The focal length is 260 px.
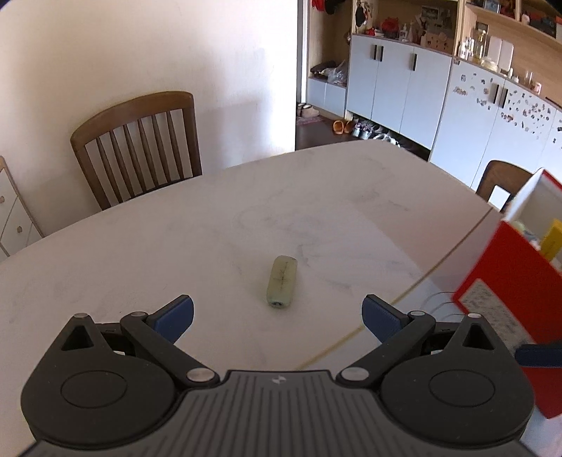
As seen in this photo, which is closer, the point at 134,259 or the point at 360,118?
the point at 134,259

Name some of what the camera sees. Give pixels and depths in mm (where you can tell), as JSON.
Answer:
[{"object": "pale cylinder", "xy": [282, 282], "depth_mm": 230}, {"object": "red box", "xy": [505, 281]}]

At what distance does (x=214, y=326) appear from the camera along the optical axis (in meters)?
0.214

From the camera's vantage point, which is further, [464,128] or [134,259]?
[464,128]

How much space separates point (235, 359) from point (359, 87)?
2525 millimetres

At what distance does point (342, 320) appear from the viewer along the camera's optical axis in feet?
0.717

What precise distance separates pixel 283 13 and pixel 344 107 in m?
1.733

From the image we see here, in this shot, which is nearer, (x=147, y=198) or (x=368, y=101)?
(x=147, y=198)

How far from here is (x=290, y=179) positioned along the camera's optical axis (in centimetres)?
37.3

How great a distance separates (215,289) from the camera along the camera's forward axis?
9.52 inches

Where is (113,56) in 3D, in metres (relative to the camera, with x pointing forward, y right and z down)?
(0.609, -0.554, -0.608)

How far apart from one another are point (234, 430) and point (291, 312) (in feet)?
0.612

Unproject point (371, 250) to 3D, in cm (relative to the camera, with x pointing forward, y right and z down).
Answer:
(27.6, 10.4, 1.7)

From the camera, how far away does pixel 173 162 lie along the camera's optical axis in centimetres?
94.3

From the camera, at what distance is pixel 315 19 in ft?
6.923

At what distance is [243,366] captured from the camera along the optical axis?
18.9cm

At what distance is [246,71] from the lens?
36.72 inches

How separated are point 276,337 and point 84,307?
0.668 feet
